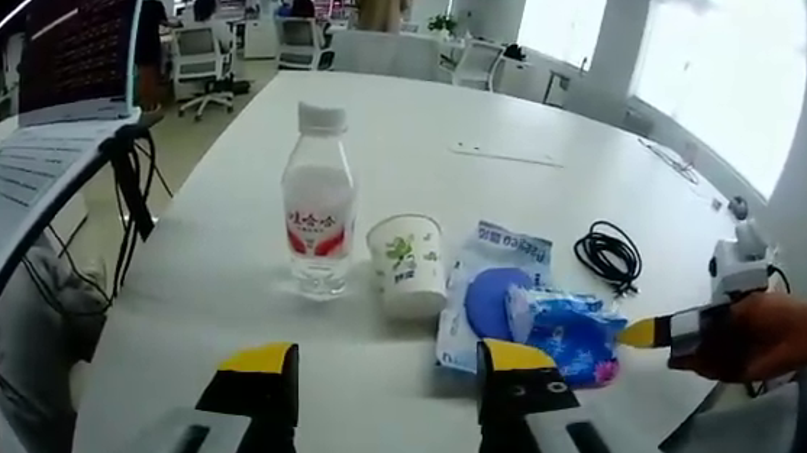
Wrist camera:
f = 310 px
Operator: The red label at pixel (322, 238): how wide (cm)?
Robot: Around 4.5 cm across.
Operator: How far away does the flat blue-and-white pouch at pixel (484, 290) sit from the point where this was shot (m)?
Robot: I'd say 0.285 m.
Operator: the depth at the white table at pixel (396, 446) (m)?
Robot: Maybe 0.169 m.
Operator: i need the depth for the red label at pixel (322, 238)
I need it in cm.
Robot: About 21.4 cm from the camera.
